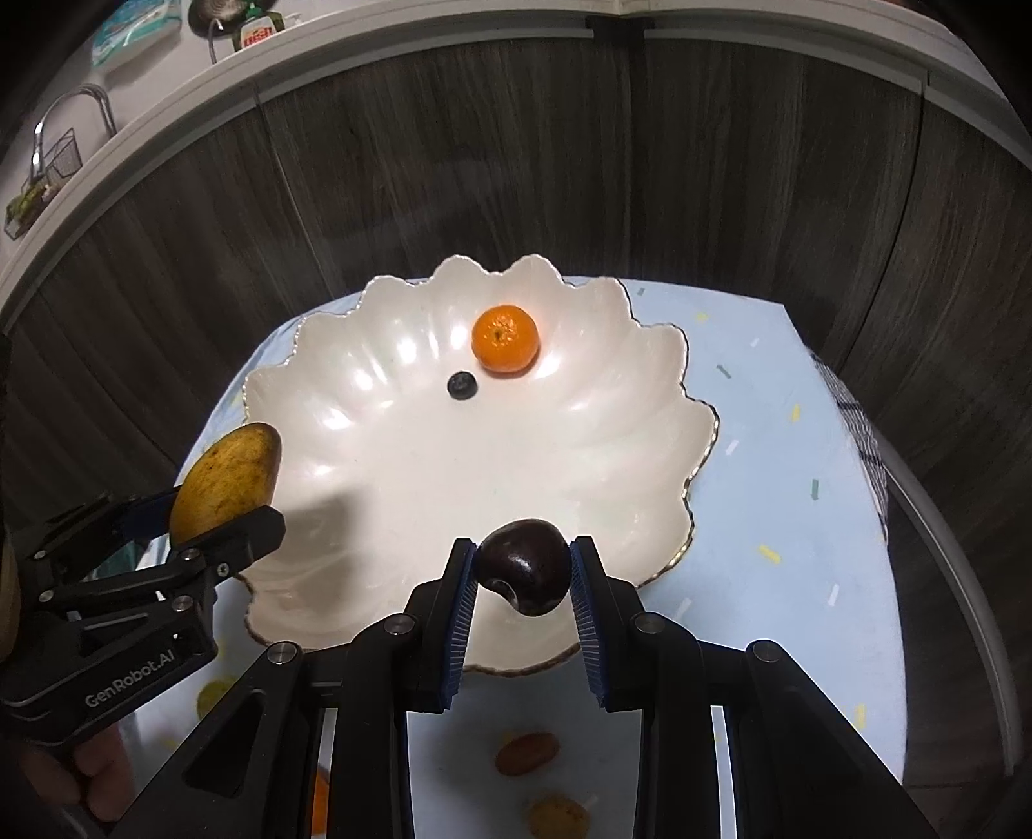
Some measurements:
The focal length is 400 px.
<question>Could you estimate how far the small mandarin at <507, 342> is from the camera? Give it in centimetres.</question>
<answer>25.6 cm.</answer>
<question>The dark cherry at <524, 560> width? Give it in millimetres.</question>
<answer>28 mm.</answer>
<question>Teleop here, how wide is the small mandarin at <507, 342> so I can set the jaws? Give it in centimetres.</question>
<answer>4.6 cm.</answer>
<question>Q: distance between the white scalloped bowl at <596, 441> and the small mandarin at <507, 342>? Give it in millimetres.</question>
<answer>87 mm.</answer>
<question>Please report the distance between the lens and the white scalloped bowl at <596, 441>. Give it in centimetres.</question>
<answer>23.8 cm.</answer>
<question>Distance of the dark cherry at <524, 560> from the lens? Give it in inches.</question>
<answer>4.2 in.</answer>
